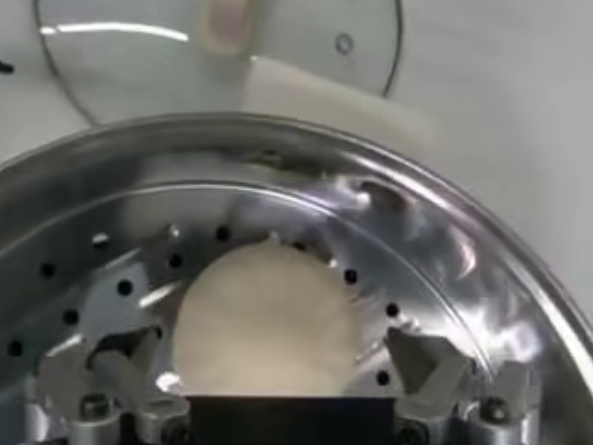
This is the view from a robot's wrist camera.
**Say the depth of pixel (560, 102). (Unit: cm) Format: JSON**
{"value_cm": 51.8}

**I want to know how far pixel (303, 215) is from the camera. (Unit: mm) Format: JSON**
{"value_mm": 264}

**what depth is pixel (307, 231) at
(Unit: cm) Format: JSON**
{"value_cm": 26.6}

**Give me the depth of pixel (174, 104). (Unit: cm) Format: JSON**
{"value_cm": 43.0}

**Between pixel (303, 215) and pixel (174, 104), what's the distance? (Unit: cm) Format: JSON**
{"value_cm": 20.6}

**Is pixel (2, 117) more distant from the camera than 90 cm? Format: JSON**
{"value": false}

